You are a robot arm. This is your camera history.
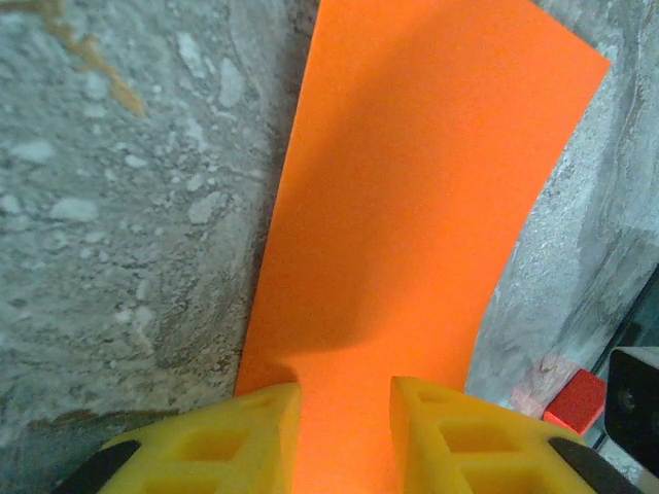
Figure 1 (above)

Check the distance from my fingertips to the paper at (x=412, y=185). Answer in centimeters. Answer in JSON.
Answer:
{"result_cm": 5.1}
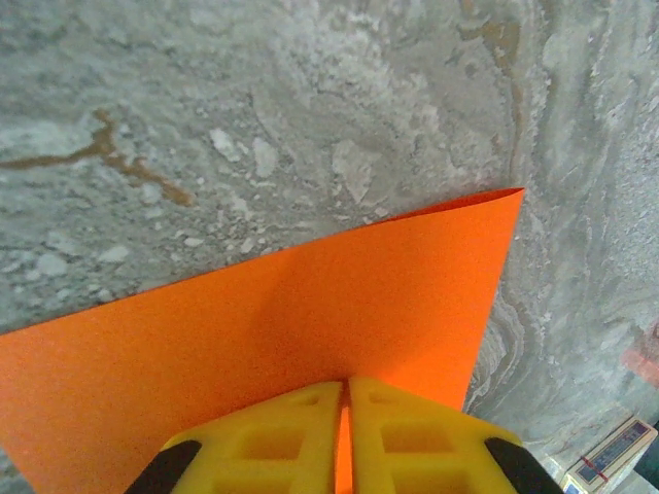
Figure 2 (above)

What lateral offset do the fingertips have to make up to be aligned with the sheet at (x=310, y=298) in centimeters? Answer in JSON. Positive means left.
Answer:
{"left_cm": 0.5}
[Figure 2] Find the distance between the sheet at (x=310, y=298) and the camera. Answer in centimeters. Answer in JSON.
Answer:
{"result_cm": 7.2}
